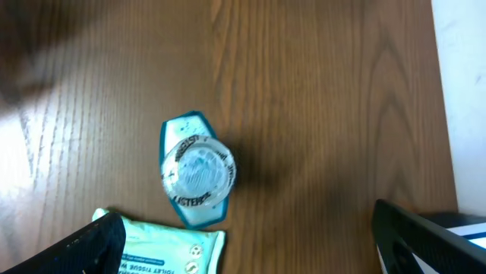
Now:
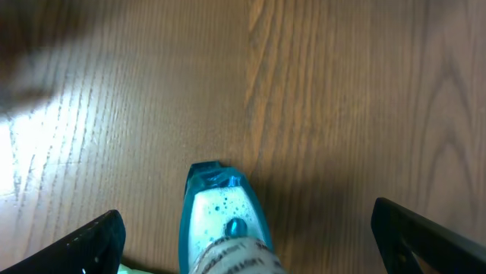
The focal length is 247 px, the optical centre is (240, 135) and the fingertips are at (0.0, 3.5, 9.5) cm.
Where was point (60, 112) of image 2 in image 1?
[60, 99]
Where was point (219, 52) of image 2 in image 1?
[189, 41]
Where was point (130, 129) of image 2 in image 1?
[120, 110]
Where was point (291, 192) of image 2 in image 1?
[259, 151]
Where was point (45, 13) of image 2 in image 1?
[39, 20]
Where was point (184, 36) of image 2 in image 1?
[157, 30]
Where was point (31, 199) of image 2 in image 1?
[43, 172]
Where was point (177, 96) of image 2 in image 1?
[156, 80]
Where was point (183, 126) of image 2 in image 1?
[164, 104]
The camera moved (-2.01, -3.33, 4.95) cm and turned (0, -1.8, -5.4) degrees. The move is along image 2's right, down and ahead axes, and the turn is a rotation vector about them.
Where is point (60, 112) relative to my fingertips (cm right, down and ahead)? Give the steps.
In image 1: (60, 99)
Lens distortion: small
With the camera's turn undone = (60, 99) rotated by (0, 1.8, 5.4) degrees = (76, 84)
Shift in y = 84 - 112 = -28 px
Pixels from centre = 84 - 135 = -51 px
Depth = (focal length · move down - pixels from centre · move ahead) / shift = (247 · (-3.33) - (-51) · 4.95) / (-28) = (-822.51 - (-252.45)) / (-28) = -570.06 / (-28) = 20.4 cm
Right of the camera ≈ -15.1 cm
Down from the camera ≈ -2.0 cm
Offset = (right, down, depth) - fingertips = (-15.1, -2.0, 20.4) - (0.0, 3.5, 9.5) = (-15.1, -5.5, 10.9) cm
Between the fingers? no
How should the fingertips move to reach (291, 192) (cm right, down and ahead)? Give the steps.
In image 1: (259, 151)
Lens distortion: small
With the camera's turn undone = (259, 151) rotated by (0, 1.8, 5.4) degrees = (265, 153)
Shift in y = 153 - 192 = -39 px
Pixels from centre = 153 - 135 = 18 px
Depth = (focal length · move down - pixels from centre · move ahead) / shift = (247 · (-3.33) - 18 · 4.95) / (-39) = (-822.51 - 89.1) / (-39) = -911.61 / (-39) = 23.4 cm
Right of the camera = (x - centre x) · depth / focal length = (291 - 240) · 23.4 / 247 = 4.8 cm
Down from the camera = (y - centre y) · depth / focal length = (192 - 135) · 23.4 / 247 = 5.4 cm
Offset = (right, down, depth) - fingertips = (4.8, 5.4, 23.4) - (0.0, 3.5, 9.5) = (4.8, 1.9, 13.9) cm
Between the fingers? no
